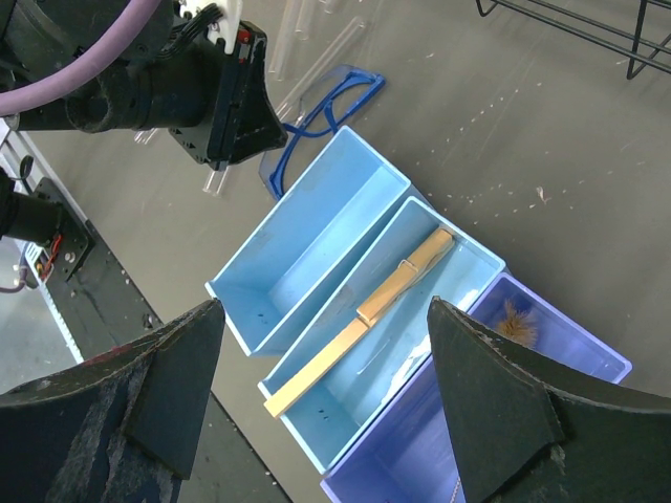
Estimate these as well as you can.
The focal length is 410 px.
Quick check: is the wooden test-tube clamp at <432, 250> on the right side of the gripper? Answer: Yep.
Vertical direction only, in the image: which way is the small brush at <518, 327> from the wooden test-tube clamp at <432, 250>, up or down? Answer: Down.
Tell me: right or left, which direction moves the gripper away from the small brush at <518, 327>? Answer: Left.
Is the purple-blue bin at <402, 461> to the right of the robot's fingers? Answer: Yep.
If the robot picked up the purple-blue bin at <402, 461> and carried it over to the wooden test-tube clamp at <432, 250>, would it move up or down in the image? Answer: Up.
